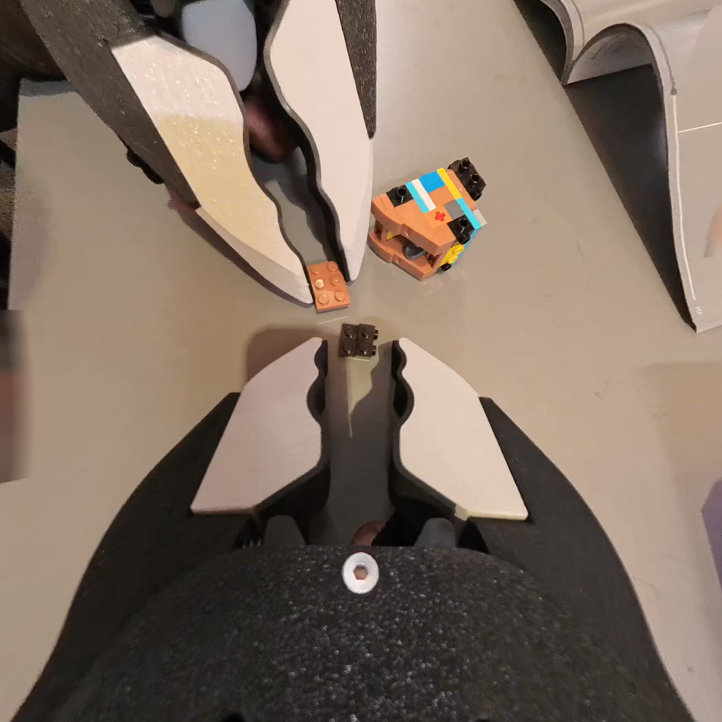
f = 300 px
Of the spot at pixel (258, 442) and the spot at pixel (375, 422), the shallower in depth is the spot at pixel (258, 442).
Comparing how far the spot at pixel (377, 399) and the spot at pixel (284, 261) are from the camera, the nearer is the spot at pixel (284, 261).
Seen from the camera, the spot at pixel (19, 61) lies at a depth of 0.157 meters.
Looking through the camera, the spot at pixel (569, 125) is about 0.182 meters away.
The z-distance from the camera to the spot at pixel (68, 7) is 0.076 meters.
